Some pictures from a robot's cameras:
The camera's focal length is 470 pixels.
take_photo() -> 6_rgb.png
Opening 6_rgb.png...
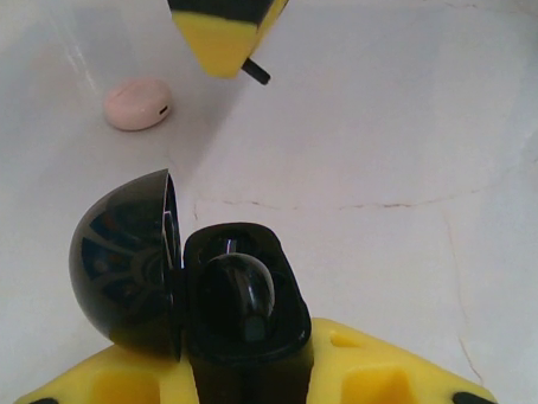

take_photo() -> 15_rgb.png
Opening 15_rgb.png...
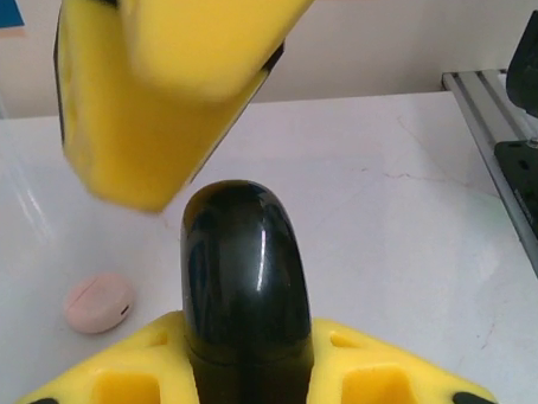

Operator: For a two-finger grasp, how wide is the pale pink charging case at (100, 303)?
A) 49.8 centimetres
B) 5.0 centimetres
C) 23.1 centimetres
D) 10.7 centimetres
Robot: B
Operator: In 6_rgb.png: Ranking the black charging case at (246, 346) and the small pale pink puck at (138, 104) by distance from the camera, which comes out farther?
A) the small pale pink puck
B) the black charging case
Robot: A
